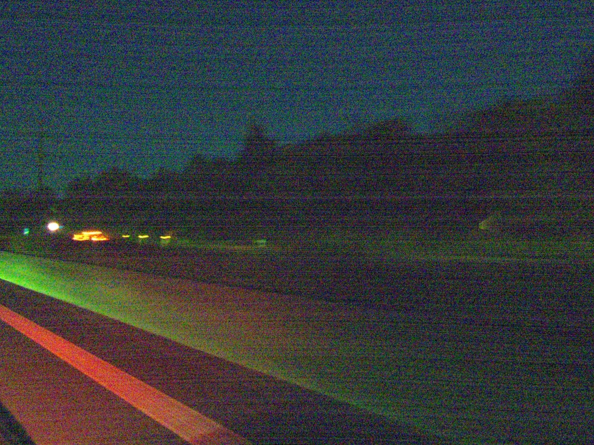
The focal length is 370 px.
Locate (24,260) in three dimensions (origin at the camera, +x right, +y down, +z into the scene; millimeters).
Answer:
(-7484, 1027, 9965)

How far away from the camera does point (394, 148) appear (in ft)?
110

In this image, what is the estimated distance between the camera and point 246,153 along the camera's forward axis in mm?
48721

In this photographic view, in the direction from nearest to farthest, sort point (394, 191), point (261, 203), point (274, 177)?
1. point (394, 191)
2. point (274, 177)
3. point (261, 203)

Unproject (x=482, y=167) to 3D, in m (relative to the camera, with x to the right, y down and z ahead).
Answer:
(12.22, -3.58, 24.87)

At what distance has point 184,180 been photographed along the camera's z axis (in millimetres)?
55020

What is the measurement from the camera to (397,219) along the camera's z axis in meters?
28.1

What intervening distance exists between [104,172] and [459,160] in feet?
210

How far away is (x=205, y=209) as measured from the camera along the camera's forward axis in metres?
45.4

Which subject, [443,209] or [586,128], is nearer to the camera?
[586,128]

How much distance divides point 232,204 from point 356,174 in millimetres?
14560

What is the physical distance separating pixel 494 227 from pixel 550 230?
2.84m

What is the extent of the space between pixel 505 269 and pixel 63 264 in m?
8.43

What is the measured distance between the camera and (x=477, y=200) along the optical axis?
26.9 meters

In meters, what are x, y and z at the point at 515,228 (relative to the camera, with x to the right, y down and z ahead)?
(13.13, 0.38, 22.68)

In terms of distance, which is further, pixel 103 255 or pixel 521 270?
pixel 103 255

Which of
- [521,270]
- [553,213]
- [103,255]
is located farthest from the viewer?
[553,213]

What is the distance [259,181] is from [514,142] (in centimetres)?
2488

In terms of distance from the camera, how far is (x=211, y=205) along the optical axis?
4819 cm

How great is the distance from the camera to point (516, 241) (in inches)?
872

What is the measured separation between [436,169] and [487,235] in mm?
6092

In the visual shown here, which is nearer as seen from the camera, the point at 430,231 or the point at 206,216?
the point at 430,231

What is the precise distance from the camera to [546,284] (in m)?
2.91
